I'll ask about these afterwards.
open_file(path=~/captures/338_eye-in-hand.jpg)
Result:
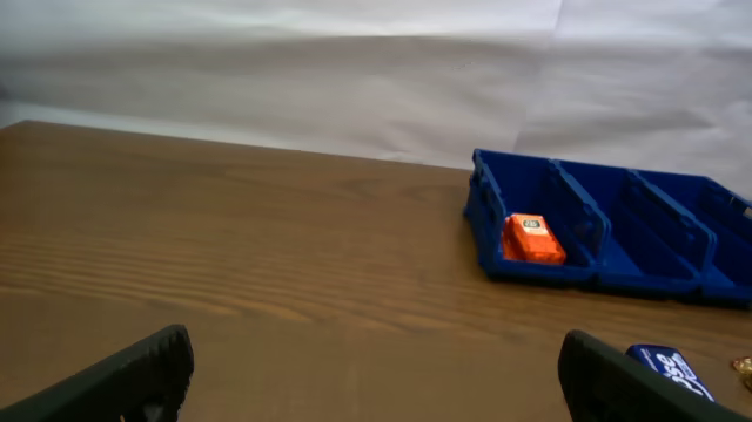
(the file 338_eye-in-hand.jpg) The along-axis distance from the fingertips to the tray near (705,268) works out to 24.1cm.
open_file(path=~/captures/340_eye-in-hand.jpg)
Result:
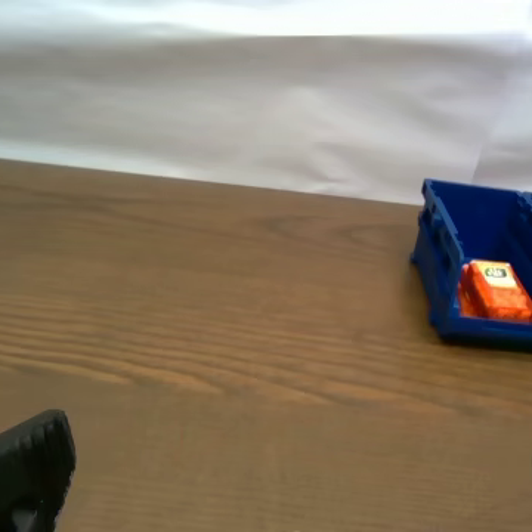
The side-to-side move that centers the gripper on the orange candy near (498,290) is 14.4cm right.
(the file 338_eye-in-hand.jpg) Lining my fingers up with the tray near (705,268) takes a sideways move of 30.1cm right.
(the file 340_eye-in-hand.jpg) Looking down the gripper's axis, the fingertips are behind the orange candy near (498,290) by 26.7cm.
